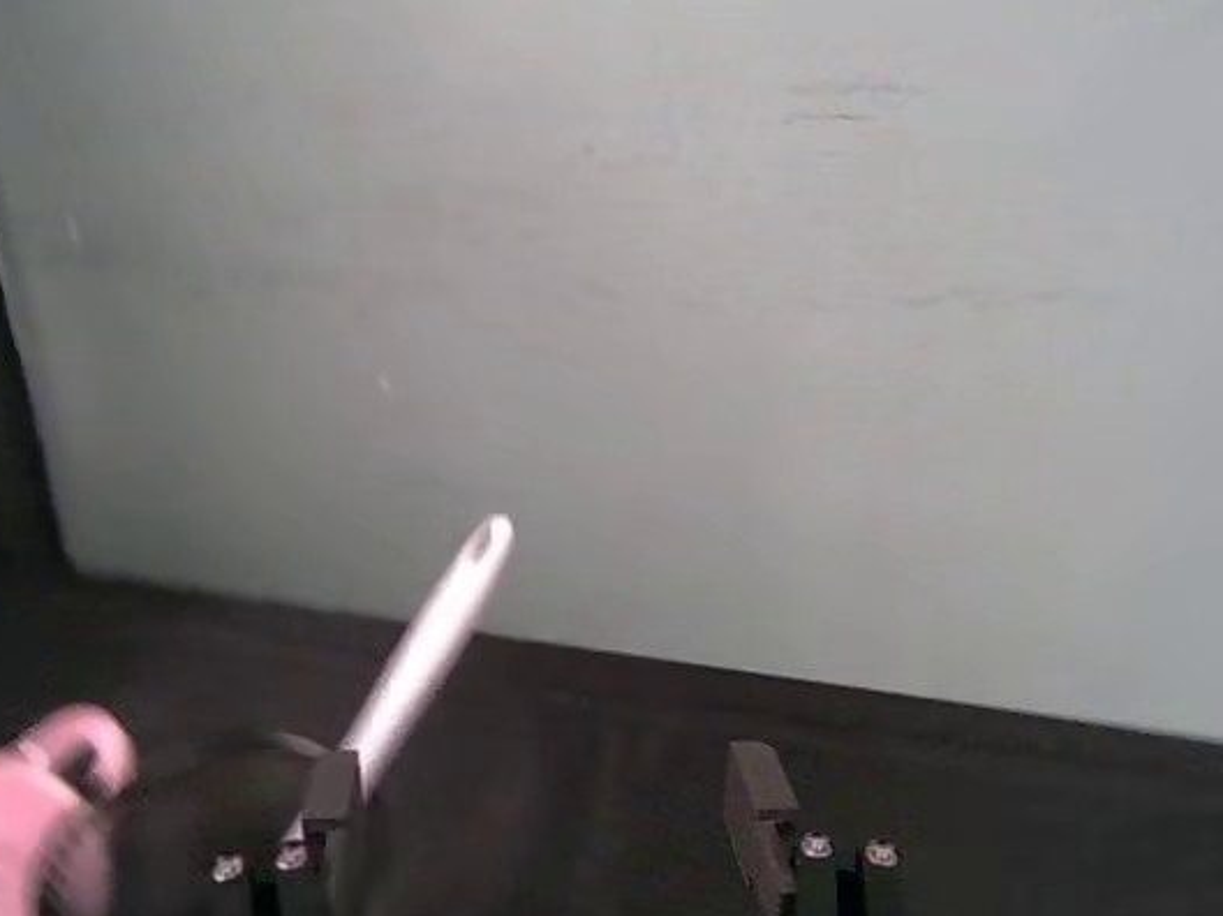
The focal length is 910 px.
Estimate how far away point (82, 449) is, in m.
0.958
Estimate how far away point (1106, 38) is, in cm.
57.8
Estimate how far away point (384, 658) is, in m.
0.481
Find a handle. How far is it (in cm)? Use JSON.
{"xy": [79, 739], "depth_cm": 32.7}
